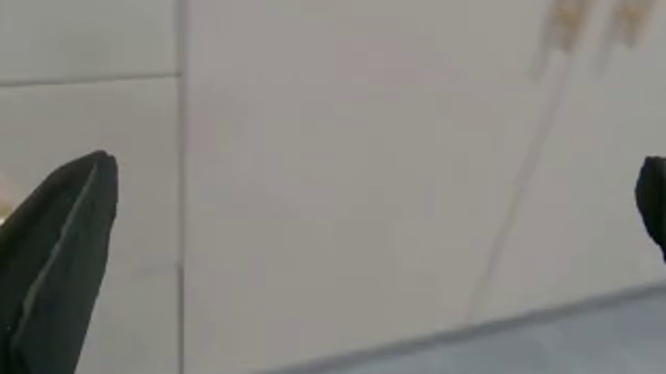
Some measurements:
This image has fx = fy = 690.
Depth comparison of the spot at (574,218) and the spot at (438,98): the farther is the spot at (574,218).
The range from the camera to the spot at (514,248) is 986 mm.
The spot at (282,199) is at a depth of 769 mm.
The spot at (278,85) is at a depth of 674 mm.
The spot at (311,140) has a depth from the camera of 734 mm.
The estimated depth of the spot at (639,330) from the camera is 1197 mm.
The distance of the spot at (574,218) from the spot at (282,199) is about 458 mm.
